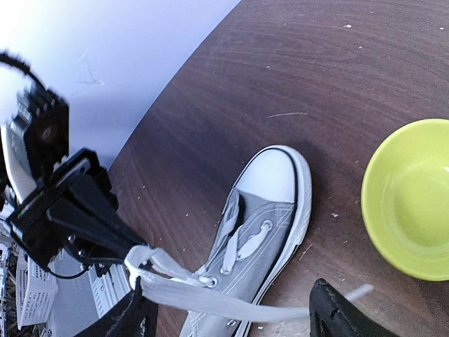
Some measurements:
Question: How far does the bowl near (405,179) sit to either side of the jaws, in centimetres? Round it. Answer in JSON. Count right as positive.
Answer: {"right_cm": 14}

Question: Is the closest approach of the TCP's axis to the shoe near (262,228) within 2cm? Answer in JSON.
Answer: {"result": false}

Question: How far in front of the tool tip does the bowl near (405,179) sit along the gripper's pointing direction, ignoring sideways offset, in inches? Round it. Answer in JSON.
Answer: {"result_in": 3}

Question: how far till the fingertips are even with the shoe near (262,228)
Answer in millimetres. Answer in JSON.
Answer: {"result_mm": 88}

